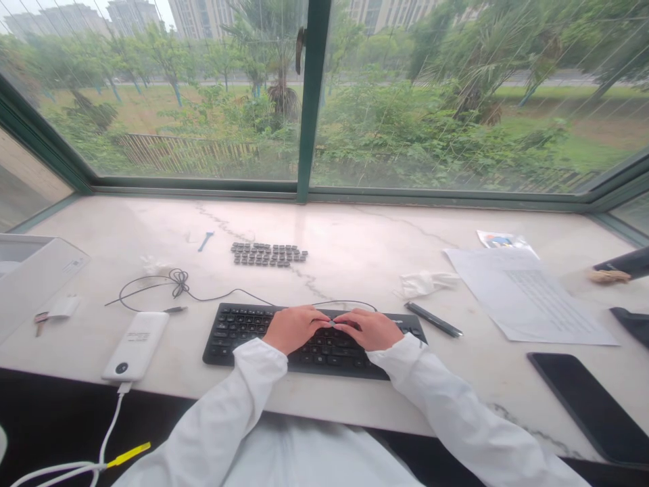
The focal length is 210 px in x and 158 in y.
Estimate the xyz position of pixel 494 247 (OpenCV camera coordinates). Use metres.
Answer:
(0.471, 0.013, 0.729)

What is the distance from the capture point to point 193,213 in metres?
0.696

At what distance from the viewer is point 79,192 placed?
699 mm

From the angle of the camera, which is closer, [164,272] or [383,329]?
[383,329]

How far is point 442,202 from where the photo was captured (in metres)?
0.856

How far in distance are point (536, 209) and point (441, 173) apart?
3796mm

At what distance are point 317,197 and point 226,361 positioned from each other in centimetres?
71.0

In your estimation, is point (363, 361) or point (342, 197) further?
point (342, 197)

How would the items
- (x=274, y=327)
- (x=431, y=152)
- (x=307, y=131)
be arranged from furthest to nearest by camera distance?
(x=431, y=152) > (x=307, y=131) > (x=274, y=327)

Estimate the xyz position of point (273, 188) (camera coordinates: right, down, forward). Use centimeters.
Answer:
(-26.6, -37.5, 104.5)

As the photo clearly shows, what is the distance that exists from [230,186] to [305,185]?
18.19 inches

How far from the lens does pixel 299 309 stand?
1.287 feet

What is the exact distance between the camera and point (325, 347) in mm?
417

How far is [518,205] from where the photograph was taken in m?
0.920

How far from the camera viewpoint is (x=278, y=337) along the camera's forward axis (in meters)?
0.343

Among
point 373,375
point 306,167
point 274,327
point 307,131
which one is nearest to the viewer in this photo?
point 274,327

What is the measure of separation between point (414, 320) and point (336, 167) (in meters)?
4.654

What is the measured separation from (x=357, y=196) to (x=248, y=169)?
6413 millimetres

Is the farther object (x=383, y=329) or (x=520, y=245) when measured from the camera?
(x=520, y=245)

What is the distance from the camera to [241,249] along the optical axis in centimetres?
58.7

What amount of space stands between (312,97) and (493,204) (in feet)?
2.587

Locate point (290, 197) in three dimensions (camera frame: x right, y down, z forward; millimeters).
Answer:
(-136, -236, 801)

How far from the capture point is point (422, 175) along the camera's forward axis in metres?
4.294
